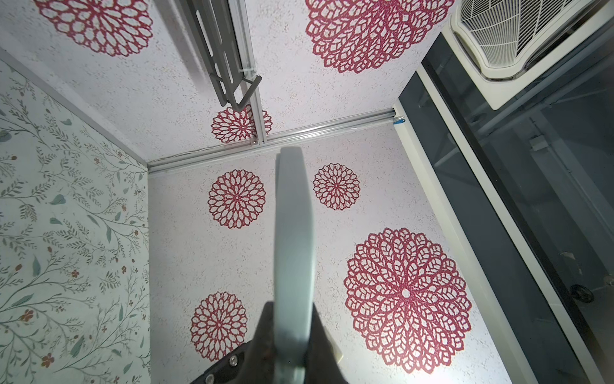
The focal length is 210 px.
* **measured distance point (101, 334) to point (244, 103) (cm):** 54
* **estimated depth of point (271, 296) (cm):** 67
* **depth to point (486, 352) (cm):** 61
